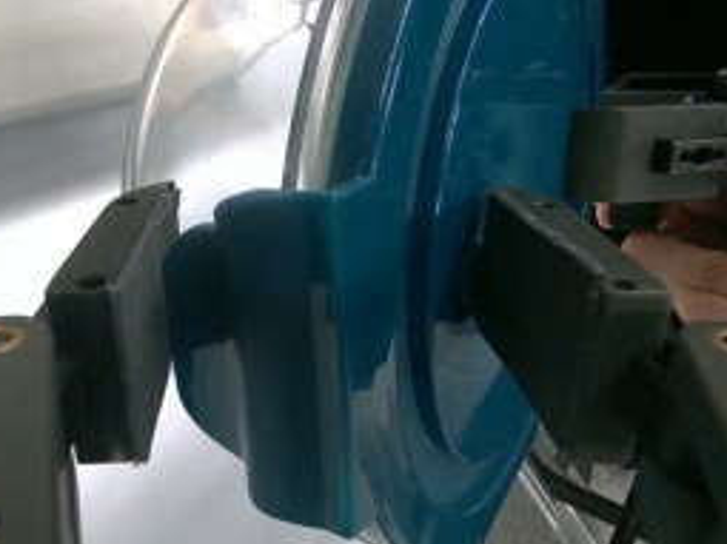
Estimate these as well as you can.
Work out how far the spot at (320, 35) is from the camera's viewpoint.
A: 6.7 inches B: 3.6 inches
-> B
Estimate the camera's range to the spot at (306, 451).
A: 3.7 inches B: 8.0 inches C: 17.4 inches
-> A
What's the distance to the spot at (400, 522) from the camera position?
A: 4.4 inches B: 2.9 inches
-> A
What's the z-distance of the spot at (354, 129) from the camera?
A: 3.6 inches B: 2.0 inches
-> A
What depth would a depth sensor at the camera report for the spot at (240, 89)?
A: 6.3 inches B: 3.1 inches C: 4.4 inches D: 8.8 inches
-> C
The spot at (383, 511) further away than the spot at (631, 309)?
A: No B: Yes
-> B
Not the pixel distance, the real one: how far is the spot at (400, 522) from the spot at (240, 89)?
A: 3.3 inches B: 2.0 inches
-> A
